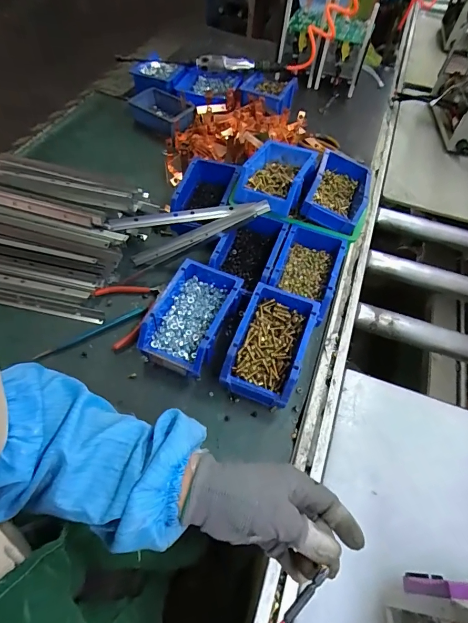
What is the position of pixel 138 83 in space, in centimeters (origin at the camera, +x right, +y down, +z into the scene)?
(-25.9, -62.0, 98.8)

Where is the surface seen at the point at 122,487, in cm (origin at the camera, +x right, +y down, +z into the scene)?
(-8.7, 13.9, 28.6)

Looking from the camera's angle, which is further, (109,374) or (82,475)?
(109,374)

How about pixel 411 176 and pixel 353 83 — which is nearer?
pixel 411 176

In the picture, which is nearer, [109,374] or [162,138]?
[109,374]

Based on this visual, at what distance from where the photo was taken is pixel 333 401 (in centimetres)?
56.0

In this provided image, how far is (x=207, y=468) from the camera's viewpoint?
301 mm

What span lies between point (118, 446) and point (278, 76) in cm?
106.5

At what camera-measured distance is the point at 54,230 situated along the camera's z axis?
0.63m

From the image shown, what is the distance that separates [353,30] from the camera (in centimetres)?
101.3

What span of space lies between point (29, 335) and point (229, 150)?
0.56 m

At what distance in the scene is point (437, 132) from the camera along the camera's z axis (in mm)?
1019

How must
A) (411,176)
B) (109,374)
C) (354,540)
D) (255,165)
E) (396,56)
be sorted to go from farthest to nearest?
(396,56) → (411,176) → (255,165) → (109,374) → (354,540)

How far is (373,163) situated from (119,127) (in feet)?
2.16

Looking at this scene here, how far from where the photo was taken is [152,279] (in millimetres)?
648

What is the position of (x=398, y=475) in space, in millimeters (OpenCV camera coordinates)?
(228, 226, 502)

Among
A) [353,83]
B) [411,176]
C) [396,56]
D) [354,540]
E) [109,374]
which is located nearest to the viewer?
[354,540]

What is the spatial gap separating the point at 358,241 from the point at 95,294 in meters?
0.52

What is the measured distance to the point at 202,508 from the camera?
0.29 m

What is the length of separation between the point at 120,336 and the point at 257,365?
22.4cm

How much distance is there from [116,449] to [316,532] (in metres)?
0.17

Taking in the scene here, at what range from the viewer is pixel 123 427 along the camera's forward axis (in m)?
0.31

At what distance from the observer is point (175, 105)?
944 mm
